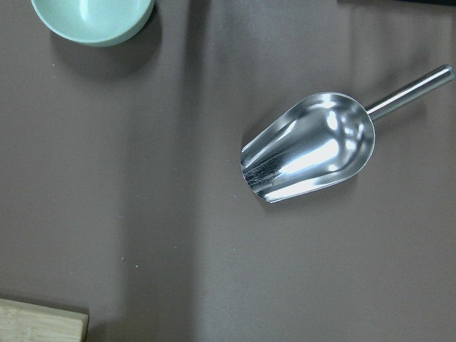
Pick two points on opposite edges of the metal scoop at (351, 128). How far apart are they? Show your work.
Physical size ≈ 8.0 cm
Edge pixels: (333, 92), (367, 161)
Size in pixels = √((367 - 333)² + (161 - 92)²) = 77 px
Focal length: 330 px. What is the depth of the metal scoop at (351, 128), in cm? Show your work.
Distance from the camera = focal length · physical size / size in pixels = 330 · 8.0 / 77 = 34.3 cm
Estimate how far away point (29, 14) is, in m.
0.394
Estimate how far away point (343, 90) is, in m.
0.383
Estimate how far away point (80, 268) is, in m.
0.389
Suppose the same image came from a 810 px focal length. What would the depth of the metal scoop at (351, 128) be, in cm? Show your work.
Distance from the camera = focal length · physical size / size in pixels = 810 · 8.0 / 77 = 84.2 cm
